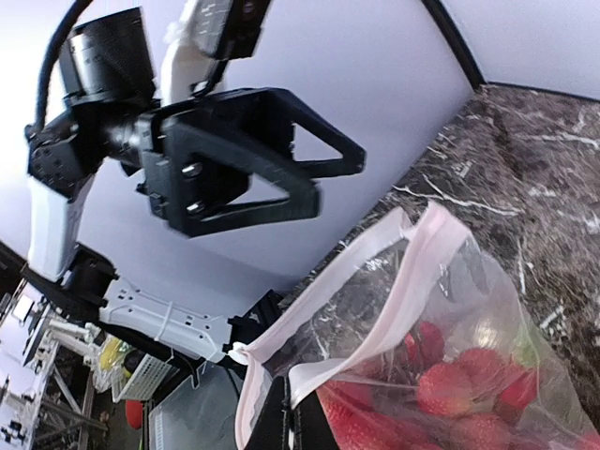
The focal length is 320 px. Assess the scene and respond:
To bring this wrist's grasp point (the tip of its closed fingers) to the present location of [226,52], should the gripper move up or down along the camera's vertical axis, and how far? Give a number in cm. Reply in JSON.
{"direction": "up", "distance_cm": 14.8}

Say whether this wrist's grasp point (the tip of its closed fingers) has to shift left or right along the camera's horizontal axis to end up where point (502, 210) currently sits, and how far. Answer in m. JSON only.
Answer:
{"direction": "right", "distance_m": 0.328}

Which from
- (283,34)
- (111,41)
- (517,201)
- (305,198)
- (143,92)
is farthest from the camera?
(283,34)

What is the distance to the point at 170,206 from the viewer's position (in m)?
0.16

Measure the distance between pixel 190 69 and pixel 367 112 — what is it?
0.52 m

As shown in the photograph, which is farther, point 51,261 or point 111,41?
point 51,261

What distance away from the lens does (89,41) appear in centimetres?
15.8

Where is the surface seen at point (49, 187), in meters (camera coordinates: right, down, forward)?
(-0.220, -0.034, 0.233)

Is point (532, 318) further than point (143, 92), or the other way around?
point (532, 318)

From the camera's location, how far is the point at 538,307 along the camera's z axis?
307 millimetres

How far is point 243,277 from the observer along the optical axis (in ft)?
2.29

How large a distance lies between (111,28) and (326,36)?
47.9 centimetres

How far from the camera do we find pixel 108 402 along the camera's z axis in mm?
2783

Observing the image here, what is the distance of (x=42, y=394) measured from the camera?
2.29 meters

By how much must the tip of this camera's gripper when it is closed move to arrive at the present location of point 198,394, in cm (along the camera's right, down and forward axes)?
(-22.0, 34.5, 57.2)

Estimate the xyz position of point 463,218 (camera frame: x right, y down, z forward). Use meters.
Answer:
(0.281, -0.011, 0.473)

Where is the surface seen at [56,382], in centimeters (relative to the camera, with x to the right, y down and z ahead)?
(-256.6, 172.0, 257.1)

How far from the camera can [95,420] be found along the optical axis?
8.170 ft

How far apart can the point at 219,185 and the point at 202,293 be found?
565mm

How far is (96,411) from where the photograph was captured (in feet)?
8.99

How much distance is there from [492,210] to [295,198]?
0.43 meters

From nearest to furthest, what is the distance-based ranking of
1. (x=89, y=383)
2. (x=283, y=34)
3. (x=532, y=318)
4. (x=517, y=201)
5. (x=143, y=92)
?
1. (x=143, y=92)
2. (x=532, y=318)
3. (x=517, y=201)
4. (x=283, y=34)
5. (x=89, y=383)

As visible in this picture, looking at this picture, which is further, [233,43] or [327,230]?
[327,230]

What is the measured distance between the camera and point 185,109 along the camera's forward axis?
0.551ft

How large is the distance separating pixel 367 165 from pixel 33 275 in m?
0.64

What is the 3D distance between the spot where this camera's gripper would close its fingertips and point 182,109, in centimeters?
15.2

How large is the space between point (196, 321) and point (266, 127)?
1.085ft
